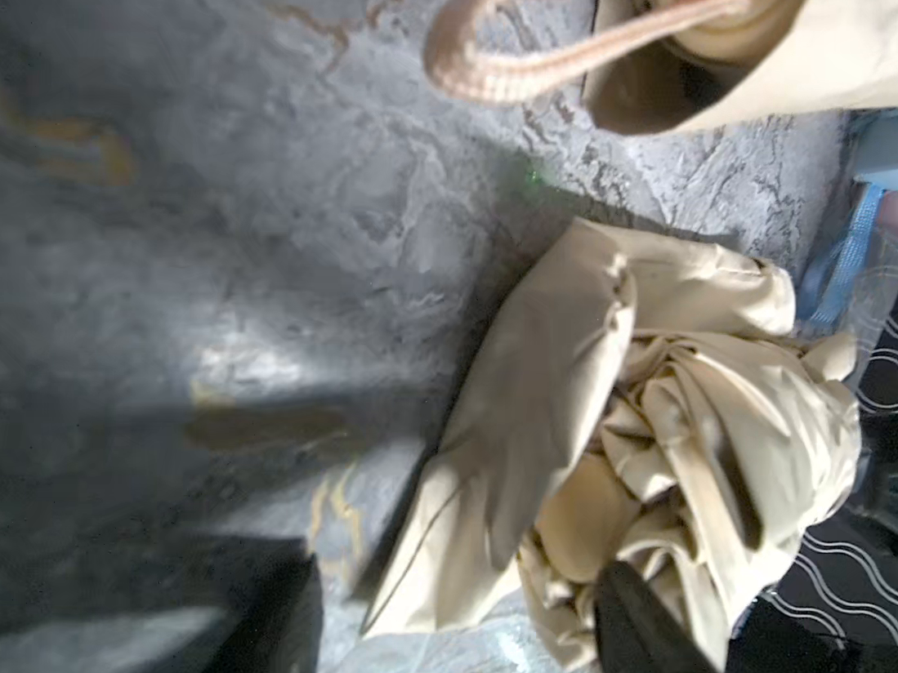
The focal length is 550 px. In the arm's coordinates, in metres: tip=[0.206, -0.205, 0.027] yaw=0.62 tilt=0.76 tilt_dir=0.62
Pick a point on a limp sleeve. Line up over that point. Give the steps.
Limp sleeve: pixel (492, 450)
Going straight down, the gripper lands at: (408, 544)
Gap right in the picture ≈ 0.015 m
Gap up in the picture ≈ 0.018 m
Picture right, in the arm's axes = (cos(yaw), sin(yaw)) = (cos(0.62), sin(0.62)) = (0.814, 0.581)
Picture up, in the arm's axes = (-sin(yaw), cos(yaw)) = (-0.581, 0.814)
Move = gap right × picture right + gap up × picture up = 0.015 × (0.814, 0.581) + 0.018 × (-0.581, 0.814) = (0.002, 0.023) m
New position = tip + move = (0.206, -0.205) + (0.002, 0.023) = (0.208, -0.182) m
Length of the move = √(0.002² + 0.023²) = 0.023 m
Lined up already (within 0.02 m)? 0.023 ≥ 0.02, so no
